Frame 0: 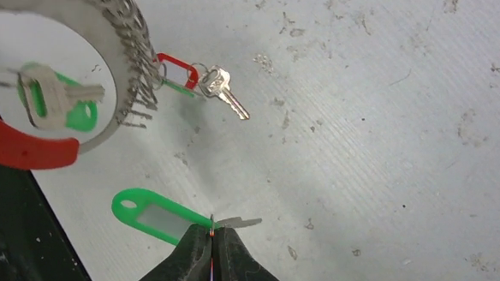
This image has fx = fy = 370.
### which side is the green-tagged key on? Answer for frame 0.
left

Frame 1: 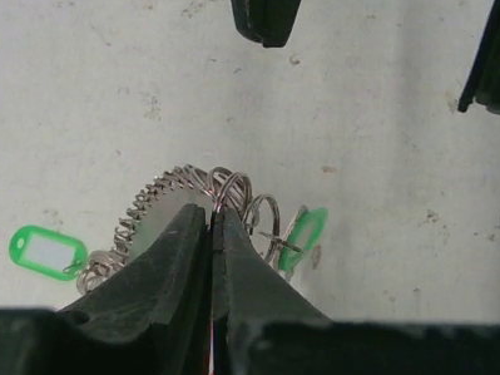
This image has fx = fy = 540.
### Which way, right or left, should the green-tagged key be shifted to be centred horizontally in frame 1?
right

